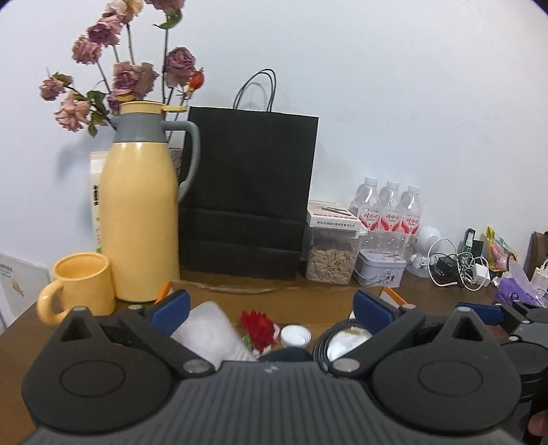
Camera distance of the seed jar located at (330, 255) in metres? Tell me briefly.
Looks like 0.504 metres.
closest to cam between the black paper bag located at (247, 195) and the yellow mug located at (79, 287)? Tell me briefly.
The yellow mug, I think.
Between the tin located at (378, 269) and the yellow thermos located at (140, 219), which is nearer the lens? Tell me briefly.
The yellow thermos is the nearer one.
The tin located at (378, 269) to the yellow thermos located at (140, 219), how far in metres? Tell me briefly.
It comes to 0.465 metres.
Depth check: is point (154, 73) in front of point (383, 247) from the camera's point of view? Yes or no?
yes
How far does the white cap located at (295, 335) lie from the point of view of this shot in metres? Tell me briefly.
About 0.320 metres from the camera.
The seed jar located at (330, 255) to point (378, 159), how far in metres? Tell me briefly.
Estimated: 0.283 metres.
